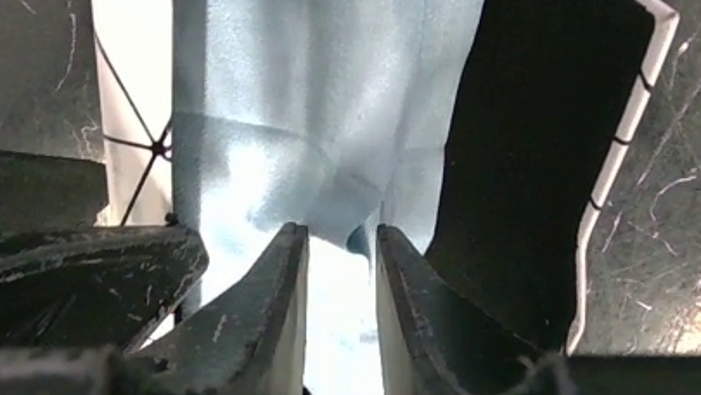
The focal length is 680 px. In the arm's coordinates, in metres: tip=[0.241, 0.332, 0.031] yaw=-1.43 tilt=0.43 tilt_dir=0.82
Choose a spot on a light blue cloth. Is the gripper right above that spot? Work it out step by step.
Light blue cloth: pixel (326, 25)
Spot straight below the gripper: (341, 241)
Error right in the picture ≈ -0.003 m
Error up in the picture ≈ 0.048 m
Picture right, in the arm's axes = (cos(yaw), sin(yaw)) = (cos(-1.43), sin(-1.43)) = (0.140, -0.990)
Picture up, in the arm's axes = (-sin(yaw), cos(yaw)) = (0.990, 0.140)
Move = error right × picture right + error up × picture up = -0.003 × (0.140, -0.990) + 0.048 × (0.990, 0.140) = (0.047, 0.010) m
New position = tip + move = (0.241, 0.332) + (0.047, 0.010) = (0.288, 0.342) m
Length of the move = √(0.047² + 0.010²) = 0.048 m
Lined up (within 0.02 m)? 0.048 ≥ 0.02, so no
